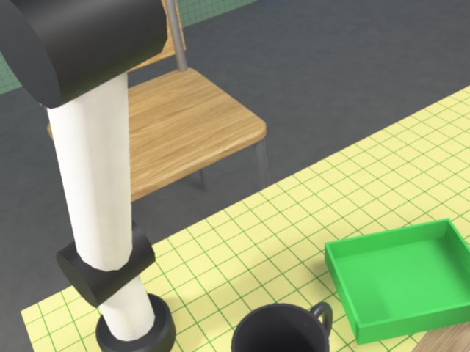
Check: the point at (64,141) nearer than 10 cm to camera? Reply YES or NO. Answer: NO
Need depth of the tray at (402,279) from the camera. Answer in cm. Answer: 56.6 cm or so.
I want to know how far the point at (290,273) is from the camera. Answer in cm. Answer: It's roughly 59.4 cm from the lens.
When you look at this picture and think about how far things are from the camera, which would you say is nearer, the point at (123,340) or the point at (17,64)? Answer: Should be the point at (17,64).
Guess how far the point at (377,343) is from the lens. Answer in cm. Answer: 51.5 cm from the camera.
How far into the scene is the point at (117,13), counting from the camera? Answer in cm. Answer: I'd estimate 24.1 cm.
